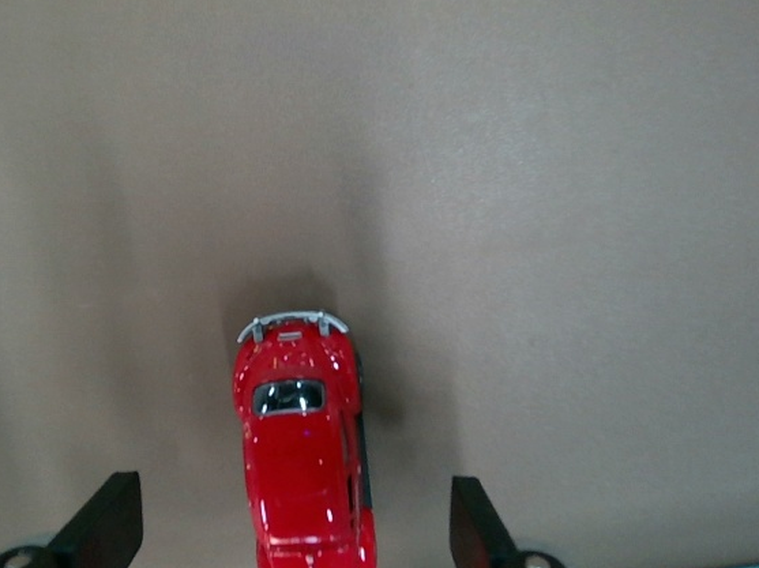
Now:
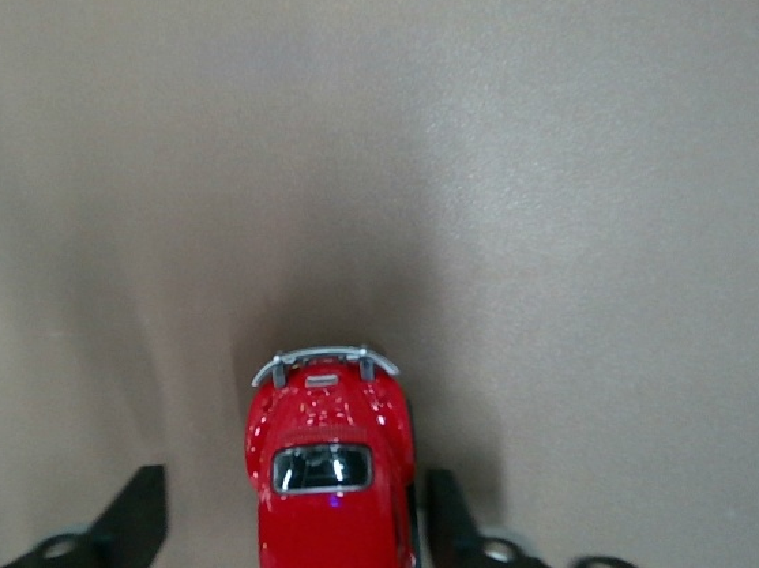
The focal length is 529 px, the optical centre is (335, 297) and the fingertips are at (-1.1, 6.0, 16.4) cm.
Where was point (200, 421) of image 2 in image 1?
[198, 373]
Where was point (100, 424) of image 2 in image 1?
[119, 378]
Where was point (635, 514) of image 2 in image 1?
[531, 438]
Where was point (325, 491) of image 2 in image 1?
[292, 412]
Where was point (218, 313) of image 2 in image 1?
[211, 287]
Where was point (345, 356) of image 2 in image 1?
[308, 318]
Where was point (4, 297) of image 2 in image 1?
[39, 274]
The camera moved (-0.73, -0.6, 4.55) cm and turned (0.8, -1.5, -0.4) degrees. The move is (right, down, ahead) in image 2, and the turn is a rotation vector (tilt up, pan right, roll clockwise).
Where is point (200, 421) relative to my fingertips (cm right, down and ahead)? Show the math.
Same point in image 1: (198, 373)
Lens distortion: small
Corrected for the turn = (198, 373) rotated by (-0.8, 1.5, 0.4) degrees = (212, 379)
Disparity in y = 379 - 421 = -42 px
Pixels from centre = 379 - 297 = 82 px
Depth = (focal length · move down - pixels from centre · move ahead) / disparity = (529 · (-0.6) - 82 · 4.55) / (-42) = (-317.4 - 373.1) / (-42) = -690.5 / (-42) = 16.4 cm
Right of the camera = (x - centre x) · depth / focal length = (200 - 335) · 16.4 / 529 = -4.2 cm
Down from the camera = (y - centre y) · depth / focal length = (421 - 297) · 16.4 / 529 = 3.8 cm
Offset = (right, down, depth) - fingertips = (-4.2, 3.8, 16.4) - (-1.1, 6.0, 16.4) = (-3.1, -2.2, 0.0) cm
If I closed now, would that point be between the fingertips? no
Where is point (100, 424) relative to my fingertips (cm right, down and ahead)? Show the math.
Same point in image 1: (119, 378)
Lens distortion: small
Corrected for the turn = (119, 378) rotated by (-0.8, 1.5, 0.4) degrees = (134, 383)
Disparity in y = 383 - 424 = -41 px
Pixels from centre = 383 - 297 = 86 px
Depth = (focal length · move down - pixels from centre · move ahead) / disparity = (529 · (-0.6) - 86 · 4.55) / (-41) = (-317.4 - 391.3) / (-41) = -708.7 / (-41) = 17.3 cm
Right of the camera = (x - centre x) · depth / focal length = (100 - 335) · 17.3 / 529 = -7.7 cm
Down from the camera = (y - centre y) · depth / focal length = (424 - 297) · 17.3 / 529 = 4.2 cm
Offset = (right, down, depth) - fingertips = (-7.7, 4.2, 17.3) - (-1.1, 6.0, 16.4) = (-6.6, -1.8, 0.9) cm
If I closed now, would that point be between the fingertips? no
